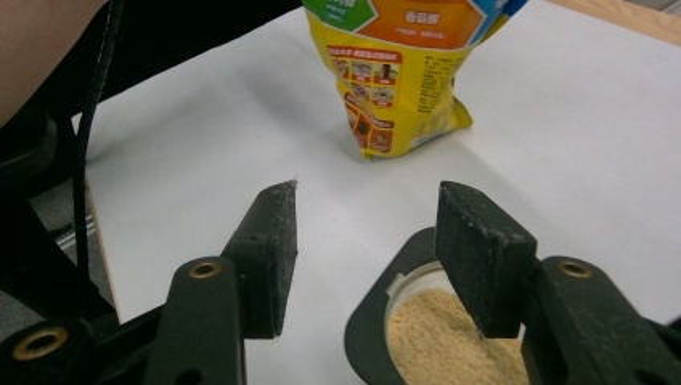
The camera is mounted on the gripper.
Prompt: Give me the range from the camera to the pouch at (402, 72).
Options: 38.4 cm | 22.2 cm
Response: 22.2 cm

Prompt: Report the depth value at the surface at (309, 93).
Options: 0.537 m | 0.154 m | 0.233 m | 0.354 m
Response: 0.354 m

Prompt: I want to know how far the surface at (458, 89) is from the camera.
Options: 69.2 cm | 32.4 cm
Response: 32.4 cm

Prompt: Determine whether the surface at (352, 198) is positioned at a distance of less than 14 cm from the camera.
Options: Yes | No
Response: No

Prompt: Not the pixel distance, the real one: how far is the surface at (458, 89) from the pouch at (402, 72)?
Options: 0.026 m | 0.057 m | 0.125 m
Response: 0.125 m

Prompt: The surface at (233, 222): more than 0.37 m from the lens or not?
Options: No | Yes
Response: No

